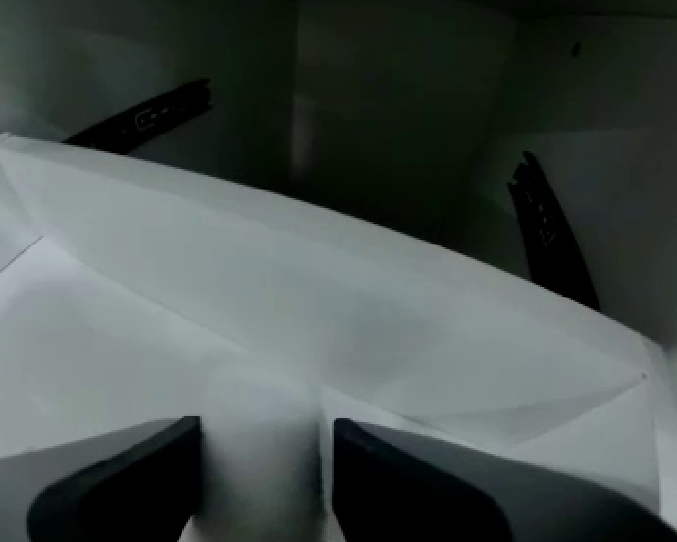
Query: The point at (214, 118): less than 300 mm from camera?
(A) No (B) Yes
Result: (A) No
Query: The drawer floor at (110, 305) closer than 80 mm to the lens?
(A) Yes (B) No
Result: (B) No
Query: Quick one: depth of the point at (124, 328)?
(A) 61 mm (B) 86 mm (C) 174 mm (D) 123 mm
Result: (D) 123 mm
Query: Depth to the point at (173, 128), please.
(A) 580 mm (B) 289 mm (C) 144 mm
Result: (B) 289 mm
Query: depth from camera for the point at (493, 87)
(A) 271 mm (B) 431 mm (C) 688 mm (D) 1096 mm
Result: (B) 431 mm
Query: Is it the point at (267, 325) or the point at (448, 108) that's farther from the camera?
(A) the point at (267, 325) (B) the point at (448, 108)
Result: (B) the point at (448, 108)
